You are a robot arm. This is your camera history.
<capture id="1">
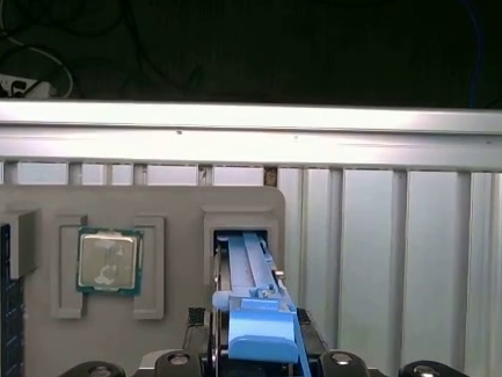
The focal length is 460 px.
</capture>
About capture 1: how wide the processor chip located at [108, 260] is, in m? 0.036
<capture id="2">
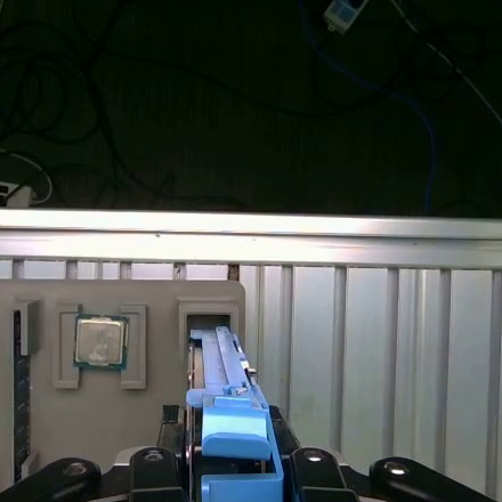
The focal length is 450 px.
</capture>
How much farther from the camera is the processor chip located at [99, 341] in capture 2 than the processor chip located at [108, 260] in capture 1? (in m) 0.053
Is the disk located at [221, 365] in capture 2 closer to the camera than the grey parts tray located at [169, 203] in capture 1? Yep.
